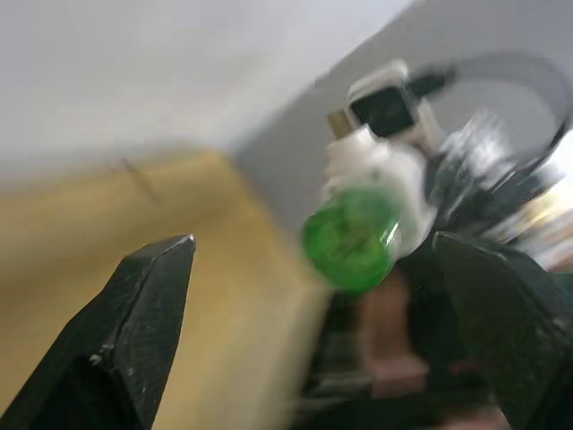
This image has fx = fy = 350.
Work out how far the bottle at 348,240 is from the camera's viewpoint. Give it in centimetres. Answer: Approx. 16.5 cm.
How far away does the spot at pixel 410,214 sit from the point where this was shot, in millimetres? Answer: Approx. 180 mm.
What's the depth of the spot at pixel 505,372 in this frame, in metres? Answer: Approx. 0.070 m.
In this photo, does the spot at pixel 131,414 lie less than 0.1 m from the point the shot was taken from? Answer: Yes.
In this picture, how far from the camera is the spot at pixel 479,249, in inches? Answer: Approx. 3.2 in.
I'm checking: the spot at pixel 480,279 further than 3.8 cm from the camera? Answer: Yes.
